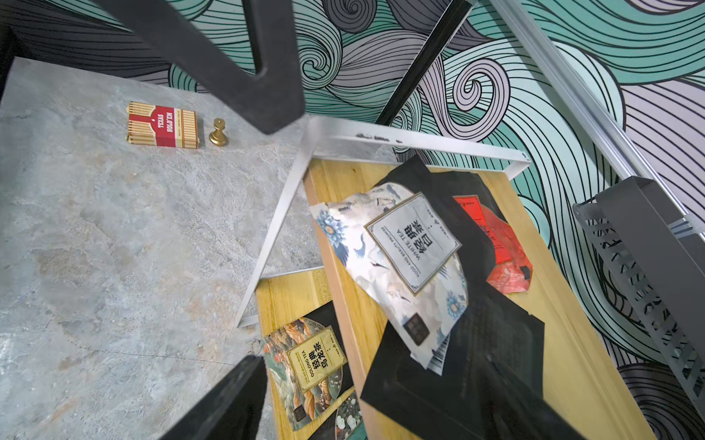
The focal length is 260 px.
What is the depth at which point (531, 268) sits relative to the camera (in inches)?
6.95

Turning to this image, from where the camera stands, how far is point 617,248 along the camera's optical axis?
26.5 cm

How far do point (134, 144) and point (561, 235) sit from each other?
2.407 ft

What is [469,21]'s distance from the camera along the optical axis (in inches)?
22.31

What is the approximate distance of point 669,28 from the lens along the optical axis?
32.6 cm

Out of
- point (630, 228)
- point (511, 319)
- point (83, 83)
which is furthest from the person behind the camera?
point (83, 83)

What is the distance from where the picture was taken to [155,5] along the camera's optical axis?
6.3 centimetres

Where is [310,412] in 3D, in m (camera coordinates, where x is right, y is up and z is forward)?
(-0.037, -0.160, 0.234)

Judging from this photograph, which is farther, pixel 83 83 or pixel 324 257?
pixel 83 83

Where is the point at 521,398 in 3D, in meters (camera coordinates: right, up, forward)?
(0.047, -0.046, 0.069)

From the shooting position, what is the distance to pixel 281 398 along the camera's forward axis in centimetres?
23.1

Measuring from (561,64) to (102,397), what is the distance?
0.755 metres

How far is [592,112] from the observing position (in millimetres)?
373

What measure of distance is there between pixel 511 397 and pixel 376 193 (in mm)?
93

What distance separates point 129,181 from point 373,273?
46.4 centimetres

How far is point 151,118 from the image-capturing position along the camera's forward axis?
1.487 ft

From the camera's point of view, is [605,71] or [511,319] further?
[605,71]

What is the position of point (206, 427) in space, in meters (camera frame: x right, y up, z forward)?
(-0.036, -0.049, 0.067)

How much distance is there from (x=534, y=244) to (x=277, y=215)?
0.628 feet

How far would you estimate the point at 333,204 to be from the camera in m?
0.128

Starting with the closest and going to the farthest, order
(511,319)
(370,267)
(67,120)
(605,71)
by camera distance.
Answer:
1. (370,267)
2. (511,319)
3. (605,71)
4. (67,120)

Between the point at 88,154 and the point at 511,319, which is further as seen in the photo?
the point at 88,154

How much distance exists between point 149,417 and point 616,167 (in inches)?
26.28
